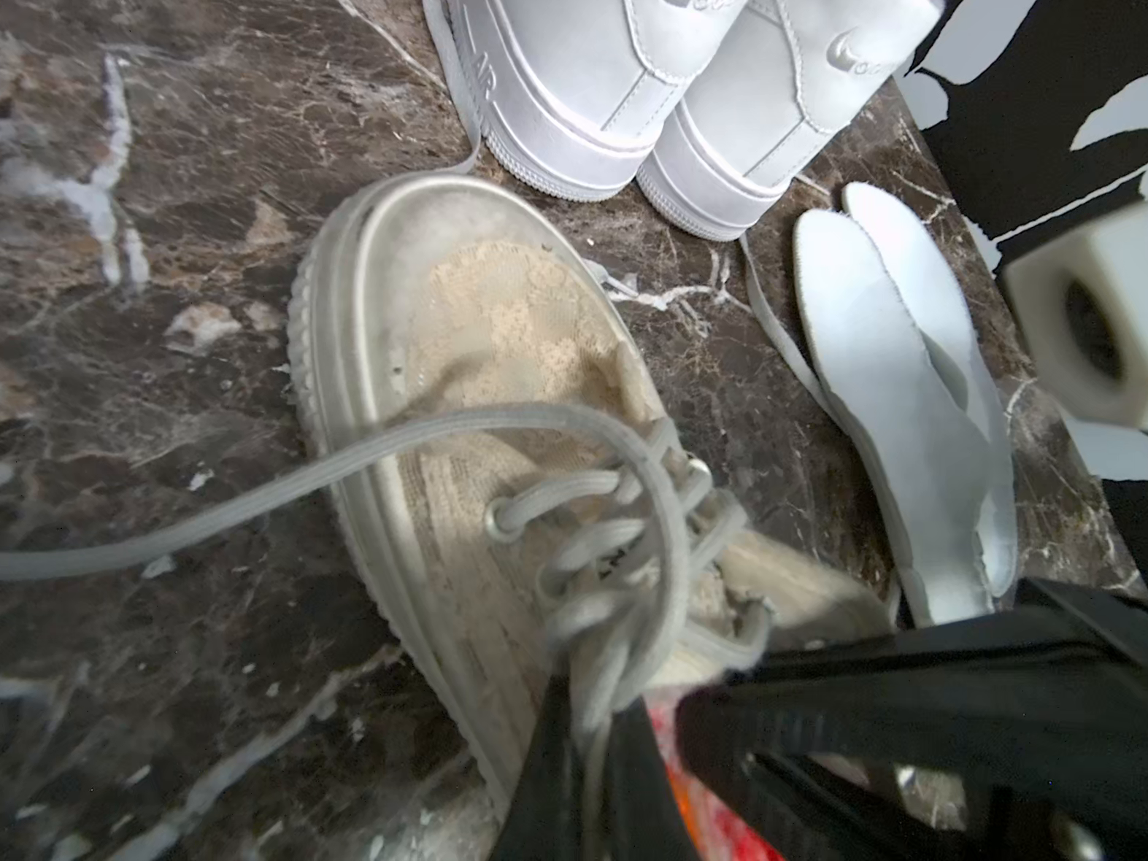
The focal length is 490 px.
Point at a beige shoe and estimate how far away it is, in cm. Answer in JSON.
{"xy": [406, 318], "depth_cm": 11.3}
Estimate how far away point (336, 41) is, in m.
0.184
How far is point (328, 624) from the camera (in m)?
0.127
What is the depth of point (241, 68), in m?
0.162
